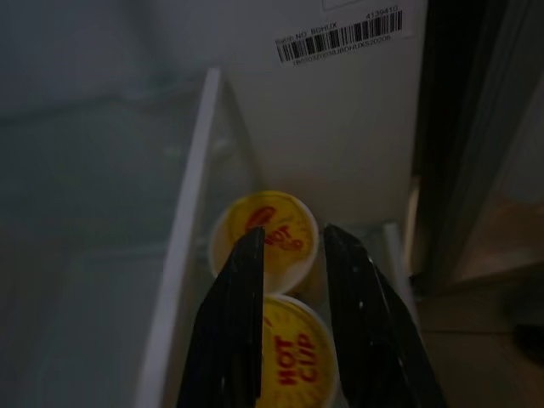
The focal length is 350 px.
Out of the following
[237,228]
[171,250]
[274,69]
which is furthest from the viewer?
[237,228]

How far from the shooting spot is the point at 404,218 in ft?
1.171

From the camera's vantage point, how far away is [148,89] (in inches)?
8.60

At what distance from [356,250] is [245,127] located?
0.571ft

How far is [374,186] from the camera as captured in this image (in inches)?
12.11

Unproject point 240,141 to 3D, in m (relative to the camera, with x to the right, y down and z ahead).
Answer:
(-0.026, -0.045, 0.257)

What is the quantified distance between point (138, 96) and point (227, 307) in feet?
0.622

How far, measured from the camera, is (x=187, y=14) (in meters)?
0.180

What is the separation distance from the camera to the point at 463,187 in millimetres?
333

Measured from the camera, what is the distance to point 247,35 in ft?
0.618

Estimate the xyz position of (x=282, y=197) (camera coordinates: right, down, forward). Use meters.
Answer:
(0.006, -0.004, 0.278)

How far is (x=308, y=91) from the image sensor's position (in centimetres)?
21.9

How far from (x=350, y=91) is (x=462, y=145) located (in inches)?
4.99

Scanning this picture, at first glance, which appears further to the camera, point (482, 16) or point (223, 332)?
point (482, 16)

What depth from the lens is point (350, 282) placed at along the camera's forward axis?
0.080m

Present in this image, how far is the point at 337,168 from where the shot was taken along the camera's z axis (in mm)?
283

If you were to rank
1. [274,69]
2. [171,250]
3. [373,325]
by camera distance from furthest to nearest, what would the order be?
[274,69] > [171,250] > [373,325]

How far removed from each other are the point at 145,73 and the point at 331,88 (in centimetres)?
11.4

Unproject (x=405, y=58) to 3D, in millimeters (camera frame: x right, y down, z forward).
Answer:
(76, -84, 201)

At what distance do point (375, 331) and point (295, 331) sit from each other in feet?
0.553

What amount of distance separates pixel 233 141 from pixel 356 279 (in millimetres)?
194

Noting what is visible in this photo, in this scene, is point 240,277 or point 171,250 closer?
point 240,277

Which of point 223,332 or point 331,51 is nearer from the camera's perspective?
point 223,332
